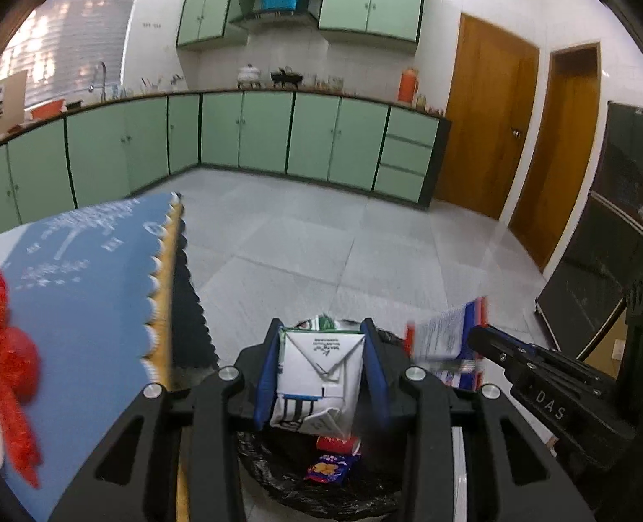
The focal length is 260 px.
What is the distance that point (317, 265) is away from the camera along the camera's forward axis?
3.770 feet

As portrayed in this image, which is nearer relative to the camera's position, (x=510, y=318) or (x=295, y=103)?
(x=510, y=318)

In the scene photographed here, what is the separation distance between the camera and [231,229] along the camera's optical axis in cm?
132.2

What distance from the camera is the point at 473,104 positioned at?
1.779 metres

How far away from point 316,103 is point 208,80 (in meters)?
1.607

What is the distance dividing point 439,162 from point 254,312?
168.7 centimetres

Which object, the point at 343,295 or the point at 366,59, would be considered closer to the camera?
the point at 343,295

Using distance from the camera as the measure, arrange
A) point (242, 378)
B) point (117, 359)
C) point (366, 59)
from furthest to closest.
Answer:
point (366, 59), point (117, 359), point (242, 378)

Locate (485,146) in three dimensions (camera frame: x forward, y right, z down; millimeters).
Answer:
(1954, 1585, -1119)

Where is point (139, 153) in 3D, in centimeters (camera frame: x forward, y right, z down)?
(146.0, -136.6, -81.3)

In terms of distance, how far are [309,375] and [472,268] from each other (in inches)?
59.93

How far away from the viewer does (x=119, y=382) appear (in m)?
0.118

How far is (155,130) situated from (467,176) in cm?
282.4

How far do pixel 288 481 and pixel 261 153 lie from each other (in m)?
2.228

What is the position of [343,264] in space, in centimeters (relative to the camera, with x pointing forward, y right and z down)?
(119.2, 10.4, 1.4)

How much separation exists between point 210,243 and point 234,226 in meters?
0.200

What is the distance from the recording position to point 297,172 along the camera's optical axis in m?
2.064

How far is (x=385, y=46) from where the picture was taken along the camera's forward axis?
1624mm

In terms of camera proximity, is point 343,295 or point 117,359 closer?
point 117,359

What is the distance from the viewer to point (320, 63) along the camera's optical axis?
193.8cm

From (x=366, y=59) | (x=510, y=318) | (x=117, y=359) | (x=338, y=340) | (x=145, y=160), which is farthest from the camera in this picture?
(x=366, y=59)

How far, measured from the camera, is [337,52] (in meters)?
1.846

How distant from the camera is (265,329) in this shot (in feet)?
2.665
